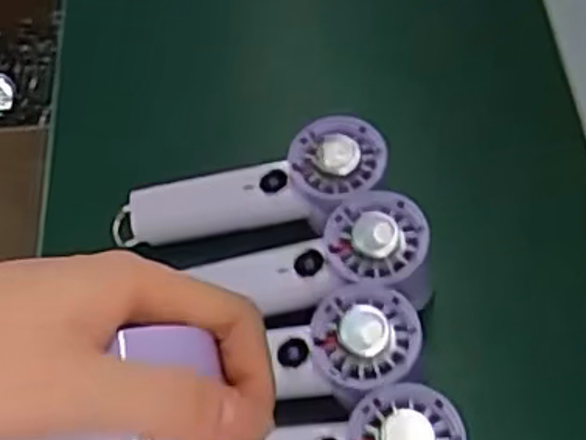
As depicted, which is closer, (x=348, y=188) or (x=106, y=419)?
(x=106, y=419)

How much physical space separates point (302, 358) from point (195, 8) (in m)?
1.289

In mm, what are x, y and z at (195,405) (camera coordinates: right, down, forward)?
(-29, 54, 263)

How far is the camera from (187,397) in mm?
262

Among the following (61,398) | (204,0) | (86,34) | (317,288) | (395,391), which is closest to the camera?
(61,398)

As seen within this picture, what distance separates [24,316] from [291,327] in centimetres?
30.8

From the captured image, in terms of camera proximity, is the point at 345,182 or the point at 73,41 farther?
the point at 73,41

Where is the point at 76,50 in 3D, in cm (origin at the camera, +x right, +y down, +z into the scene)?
(-46.7, -36.6, 191.7)

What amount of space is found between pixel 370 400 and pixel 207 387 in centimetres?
25.3

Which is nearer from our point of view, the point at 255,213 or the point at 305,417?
the point at 305,417

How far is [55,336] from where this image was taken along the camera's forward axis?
0.256 m

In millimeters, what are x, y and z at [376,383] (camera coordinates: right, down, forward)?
(47, 91, 509)

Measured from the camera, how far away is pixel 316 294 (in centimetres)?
56.5

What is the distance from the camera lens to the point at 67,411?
0.826ft

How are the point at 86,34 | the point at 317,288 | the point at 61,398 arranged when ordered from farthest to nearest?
the point at 86,34
the point at 317,288
the point at 61,398

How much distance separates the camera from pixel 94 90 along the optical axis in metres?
1.964

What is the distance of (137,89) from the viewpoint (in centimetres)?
193.0

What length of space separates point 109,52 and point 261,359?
5.518 ft

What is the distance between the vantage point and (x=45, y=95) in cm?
149.5

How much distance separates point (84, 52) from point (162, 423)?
1752 millimetres

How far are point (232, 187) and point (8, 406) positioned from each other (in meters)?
0.375

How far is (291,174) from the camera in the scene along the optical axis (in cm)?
59.8

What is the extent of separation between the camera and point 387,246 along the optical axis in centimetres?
54.6
